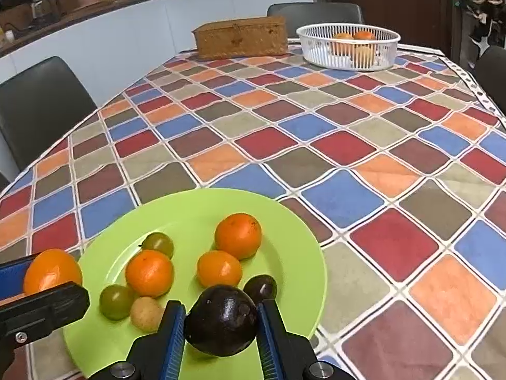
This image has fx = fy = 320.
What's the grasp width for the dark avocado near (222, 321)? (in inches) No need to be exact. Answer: 1 inch
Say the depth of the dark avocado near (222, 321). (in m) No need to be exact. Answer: 0.11 metres
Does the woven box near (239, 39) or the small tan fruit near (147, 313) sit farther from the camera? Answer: the woven box
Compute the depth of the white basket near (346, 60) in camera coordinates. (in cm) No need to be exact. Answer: 62 centimetres
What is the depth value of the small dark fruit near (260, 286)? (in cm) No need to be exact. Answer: 22 centimetres
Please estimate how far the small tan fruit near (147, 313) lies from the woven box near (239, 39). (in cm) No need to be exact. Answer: 79 centimetres
